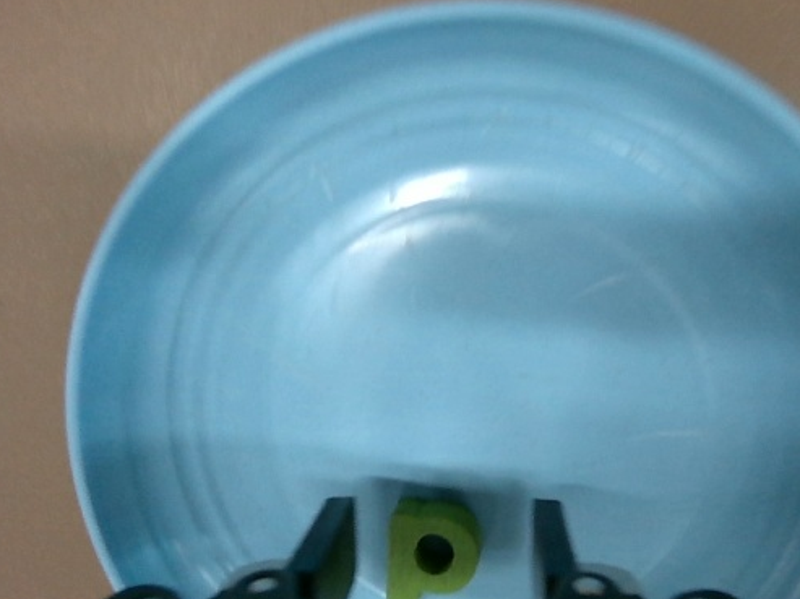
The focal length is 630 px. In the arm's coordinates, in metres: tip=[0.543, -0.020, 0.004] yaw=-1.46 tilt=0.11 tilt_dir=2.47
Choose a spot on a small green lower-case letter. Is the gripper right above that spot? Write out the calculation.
Small green lower-case letter: at (434, 534)
Where the gripper would land: (442, 553)
Offset right in the picture ~ -0.001 m
Offset up in the picture ~ 0.005 m
Picture right, in the arm's axes = (cos(yaw), sin(yaw)) = (cos(-1.46), sin(-1.46)) = (0.111, -0.994)
Picture up, in the arm's axes = (-sin(yaw), cos(yaw)) = (0.994, 0.111)
Move = offset right * picture right + offset up * picture up = -0.001 * (0.111, -0.994) + 0.005 * (0.994, 0.111) = (0.005, 0.002) m
Target = tip + move = (0.543, -0.020) + (0.005, 0.002) = (0.548, -0.018) m
Distance to move = sqrt(0.005**2 + 0.002**2) = 0.005 m
Lined up (within 0.02 m)? 0.005 < 0.02, so yes
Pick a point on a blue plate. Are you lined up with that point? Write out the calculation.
Blue plate: at (505, 254)
Where the gripper would land: (442, 553)
Offset right in the picture ~ 0.018 m
Offset up in the picture ~ 0.079 m
Picture right, in the arm's axes = (cos(yaw), sin(yaw)) = (cos(-1.46), sin(-1.46)) = (0.111, -0.994)
Picture up, in the arm's axes = (-sin(yaw), cos(yaw)) = (0.994, 0.111)
Move = offset right * picture right + offset up * picture up = 0.018 * (0.111, -0.994) + 0.079 * (0.994, 0.111) = (0.081, -0.009) m
Target = tip + move = (0.543, -0.020) + (0.081, -0.009) = (0.624, -0.029) m
Distance to move = sqrt(0.081**2 + (-0.009)**2) = 0.081 m
Lined up (within 0.02 m)? 0.081 >= 0.02, so no
